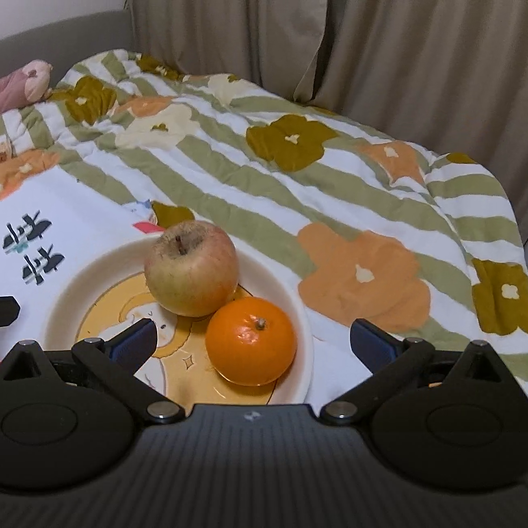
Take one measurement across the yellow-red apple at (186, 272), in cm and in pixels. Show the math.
Actual size ~ 6.8 cm
Edges: (154, 297), (230, 240)
Size in pixels = sqrt((230 - 154)**2 + (297 - 240)**2) = 95 px
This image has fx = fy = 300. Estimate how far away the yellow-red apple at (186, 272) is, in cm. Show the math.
Distance from the camera = focal length * actual size / size in pixels = 300 * 6.8 / 95 = 21.5 cm
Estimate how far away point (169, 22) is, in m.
1.147
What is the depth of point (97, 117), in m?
0.890
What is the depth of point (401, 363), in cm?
7.4
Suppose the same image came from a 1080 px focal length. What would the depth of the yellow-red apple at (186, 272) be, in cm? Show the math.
Distance from the camera = focal length * actual size / size in pixels = 1080 * 6.8 / 95 = 77.3 cm
